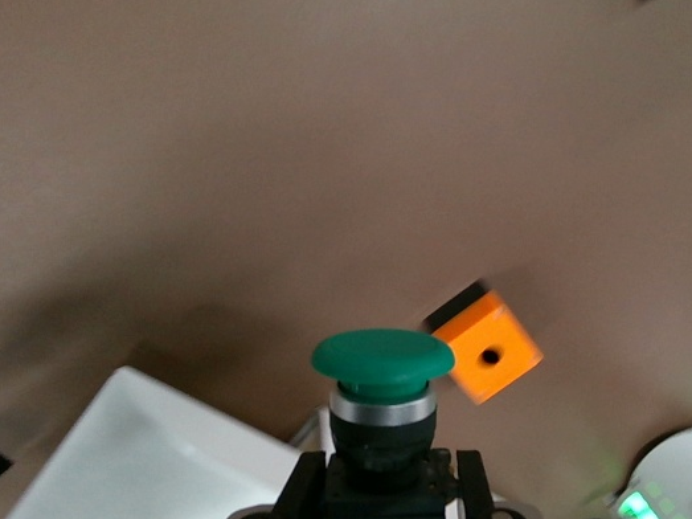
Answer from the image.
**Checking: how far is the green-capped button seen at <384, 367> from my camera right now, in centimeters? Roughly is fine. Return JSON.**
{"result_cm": 13}

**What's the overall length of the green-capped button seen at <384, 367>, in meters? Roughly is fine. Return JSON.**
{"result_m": 0.04}

